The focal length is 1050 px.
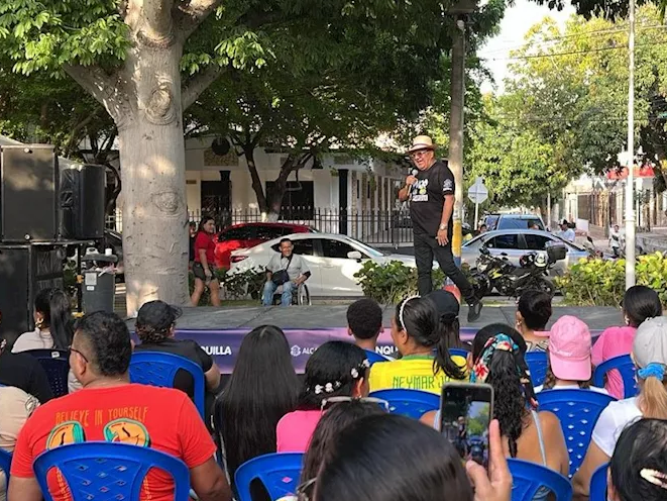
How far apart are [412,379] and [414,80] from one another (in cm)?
1529

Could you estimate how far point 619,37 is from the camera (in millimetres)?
44671

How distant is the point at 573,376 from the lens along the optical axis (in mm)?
4708

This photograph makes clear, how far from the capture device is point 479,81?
2953cm

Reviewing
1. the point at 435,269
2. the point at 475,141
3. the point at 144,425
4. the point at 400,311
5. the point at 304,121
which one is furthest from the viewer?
the point at 475,141

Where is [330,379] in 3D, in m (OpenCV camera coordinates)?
(-0.01, 0.47, 3.87)

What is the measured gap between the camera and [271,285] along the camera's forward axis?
14.3m

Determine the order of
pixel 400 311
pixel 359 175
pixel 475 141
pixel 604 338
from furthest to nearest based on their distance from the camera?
pixel 475 141
pixel 359 175
pixel 604 338
pixel 400 311

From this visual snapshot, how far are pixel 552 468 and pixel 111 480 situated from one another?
4.76 feet

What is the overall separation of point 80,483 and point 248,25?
9973 millimetres

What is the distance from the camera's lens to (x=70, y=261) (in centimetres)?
1764

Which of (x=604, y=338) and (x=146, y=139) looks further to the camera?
(x=146, y=139)

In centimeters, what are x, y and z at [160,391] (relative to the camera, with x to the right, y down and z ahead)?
(-58, 48, 360)

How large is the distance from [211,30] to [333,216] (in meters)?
20.6

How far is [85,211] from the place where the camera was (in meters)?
11.8

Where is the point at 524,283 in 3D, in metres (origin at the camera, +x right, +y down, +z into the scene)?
(2.69, 0.46, 14.75)

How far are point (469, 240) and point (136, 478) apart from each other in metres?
19.9

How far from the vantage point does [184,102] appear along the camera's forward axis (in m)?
12.2

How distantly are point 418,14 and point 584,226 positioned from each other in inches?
921

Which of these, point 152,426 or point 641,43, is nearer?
point 152,426

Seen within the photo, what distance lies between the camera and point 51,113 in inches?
941

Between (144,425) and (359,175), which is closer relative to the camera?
(144,425)

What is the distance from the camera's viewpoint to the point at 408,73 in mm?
19193
